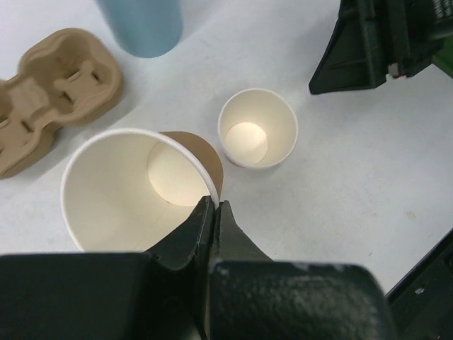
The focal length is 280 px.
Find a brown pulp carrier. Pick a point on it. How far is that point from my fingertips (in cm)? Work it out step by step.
Where the fingertips would meet: at (215, 205), depth ≈ 14.9 cm
Brown pulp carrier: at (49, 88), depth ≈ 35.0 cm
Forward = object depth - fingertip depth = 35.0 - 14.9 = 20.1 cm
Right of the fingertips ≈ -21.8 cm
Down from the fingertips ≈ -12.5 cm
Straight-line distance = √(forward² + right² + down²) = √(20.1² + (-21.8)² + (-12.5)²) = 32.2 cm
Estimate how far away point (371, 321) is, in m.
0.029
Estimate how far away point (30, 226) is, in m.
0.365
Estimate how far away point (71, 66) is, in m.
0.362
